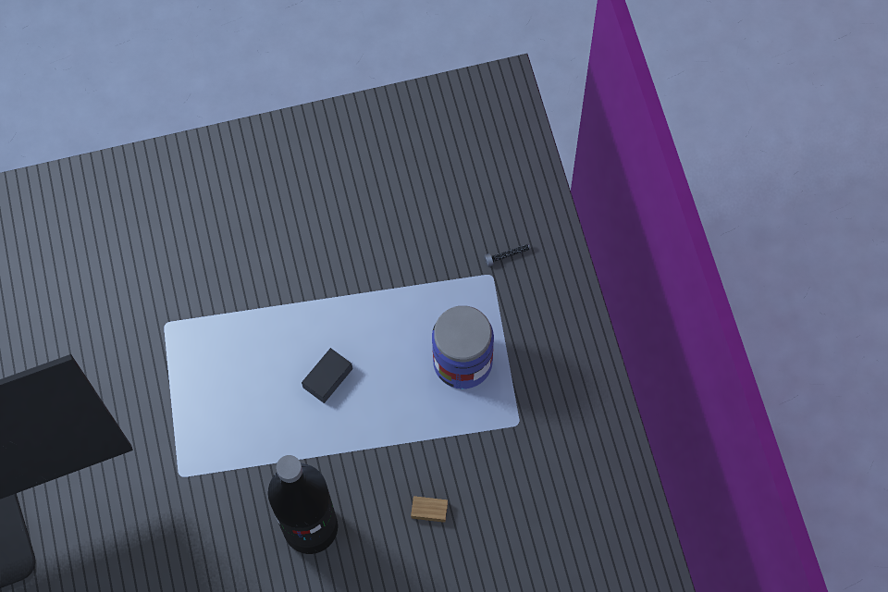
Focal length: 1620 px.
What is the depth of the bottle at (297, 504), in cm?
204.6
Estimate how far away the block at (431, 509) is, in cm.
223.9
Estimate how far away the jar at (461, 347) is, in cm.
221.4
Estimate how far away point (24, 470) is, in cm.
207.5
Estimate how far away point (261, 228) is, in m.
2.403
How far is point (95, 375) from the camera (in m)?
2.320
